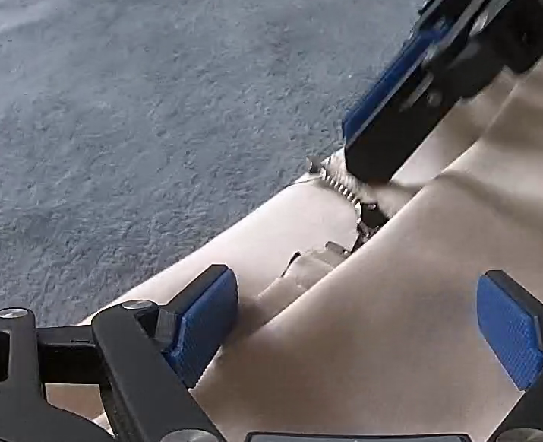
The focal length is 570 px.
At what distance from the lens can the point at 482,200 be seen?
0.600 ft

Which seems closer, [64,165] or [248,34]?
[64,165]

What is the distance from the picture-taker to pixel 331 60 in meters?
0.283

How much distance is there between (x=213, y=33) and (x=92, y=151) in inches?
3.89

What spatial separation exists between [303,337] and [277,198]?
2.47 inches

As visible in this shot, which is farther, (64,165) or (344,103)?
(344,103)

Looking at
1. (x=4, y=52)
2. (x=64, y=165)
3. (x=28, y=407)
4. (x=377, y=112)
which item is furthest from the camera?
(x=4, y=52)

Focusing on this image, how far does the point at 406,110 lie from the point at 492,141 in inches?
1.77

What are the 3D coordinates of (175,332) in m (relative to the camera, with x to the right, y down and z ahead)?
(-0.019, 0.022, 0.108)

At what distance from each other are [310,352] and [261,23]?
7.91 inches

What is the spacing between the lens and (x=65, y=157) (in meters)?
0.224

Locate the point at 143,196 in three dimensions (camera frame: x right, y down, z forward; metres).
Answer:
(-0.050, -0.009, 0.218)

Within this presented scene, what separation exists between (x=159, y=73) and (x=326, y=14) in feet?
0.351

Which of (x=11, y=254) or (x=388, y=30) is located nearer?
(x=11, y=254)

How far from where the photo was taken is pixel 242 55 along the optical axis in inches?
10.86

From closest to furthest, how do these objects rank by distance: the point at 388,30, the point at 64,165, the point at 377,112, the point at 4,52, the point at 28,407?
the point at 28,407
the point at 377,112
the point at 64,165
the point at 4,52
the point at 388,30

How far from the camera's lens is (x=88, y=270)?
0.196 metres

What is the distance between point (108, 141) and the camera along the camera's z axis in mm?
232

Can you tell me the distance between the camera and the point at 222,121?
248mm

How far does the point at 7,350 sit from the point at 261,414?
0.076m

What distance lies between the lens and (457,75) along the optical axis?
16.5 centimetres

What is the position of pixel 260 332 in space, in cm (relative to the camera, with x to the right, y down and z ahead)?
(-0.4, 3.1, 15.6)

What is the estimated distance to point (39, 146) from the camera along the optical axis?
22.5 cm
